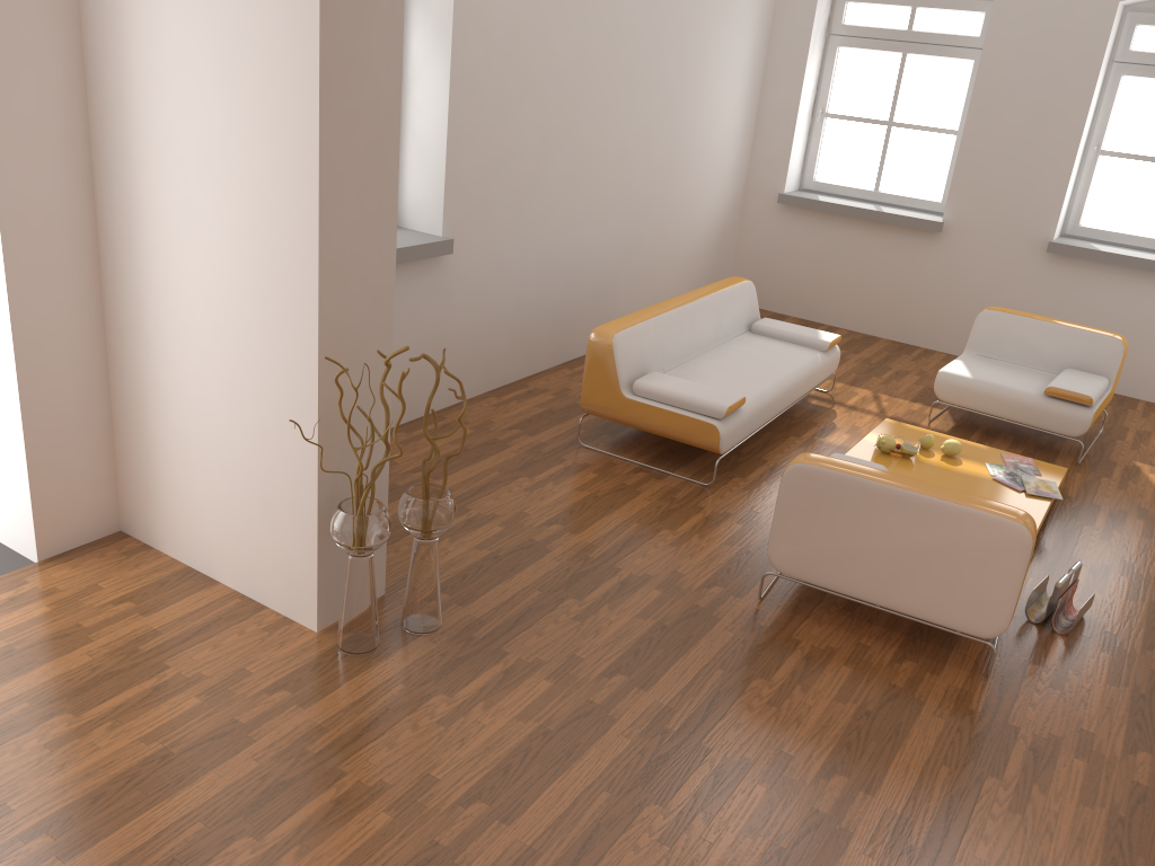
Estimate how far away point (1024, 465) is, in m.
5.390
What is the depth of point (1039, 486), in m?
5.087
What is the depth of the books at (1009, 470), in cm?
526.4
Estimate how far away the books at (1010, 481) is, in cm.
515.8
